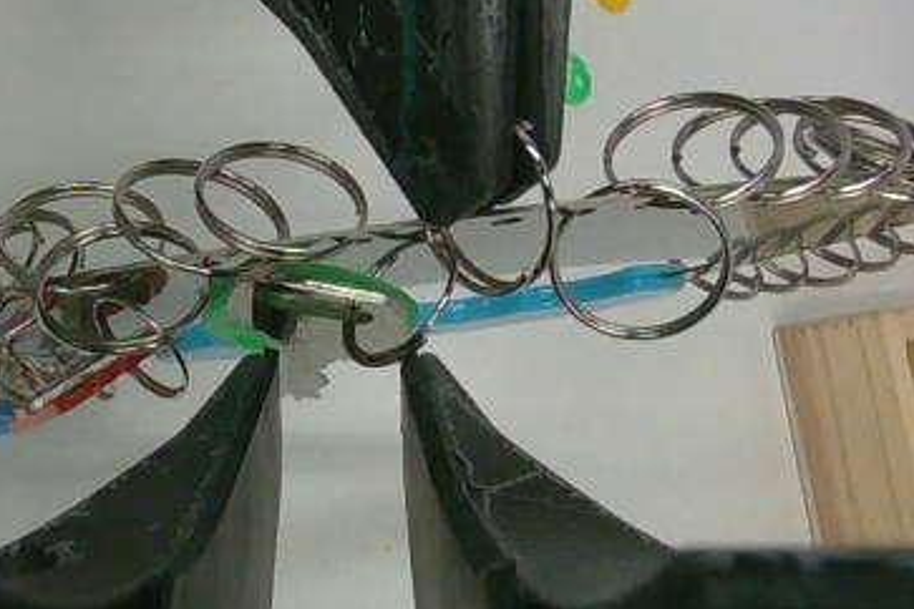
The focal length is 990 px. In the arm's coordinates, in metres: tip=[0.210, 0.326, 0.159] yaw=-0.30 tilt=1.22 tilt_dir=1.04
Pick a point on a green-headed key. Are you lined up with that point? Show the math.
Green-headed key: at (305, 303)
Going straight down, the gripper lands at: (342, 370)
Offset right in the picture ~ -0.013 m
Offset up in the picture ~ 0.006 m
Picture right, in the arm's axes = (cos(yaw), sin(yaw)) = (cos(-0.30), sin(-0.30)) = (0.955, -0.296)
Picture up, in the arm's axes = (-sin(yaw), cos(yaw)) = (0.296, 0.955)
Move = offset right * picture right + offset up * picture up = -0.013 * (0.955, -0.296) + 0.006 * (0.296, 0.955) = (-0.011, 0.010) m
Goal = tip + move = (0.210, 0.326) + (-0.011, 0.010) = (0.199, 0.336) m
Length of the move = sqrt((-0.011)**2 + 0.010**2) = 0.015 m
Lined up (within 0.02 m)? 0.015 < 0.02, so yes
